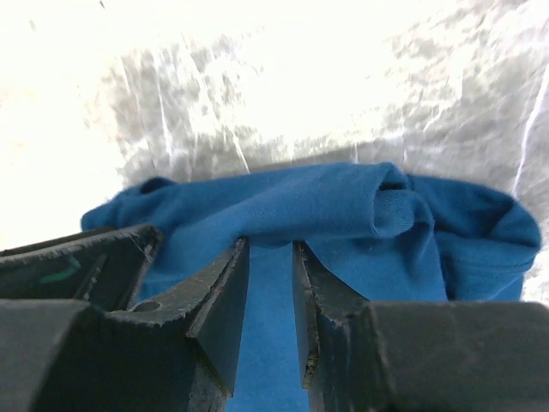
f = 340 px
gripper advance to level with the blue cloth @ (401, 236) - 1.1 centimeters
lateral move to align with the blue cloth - right 6.3 centimeters
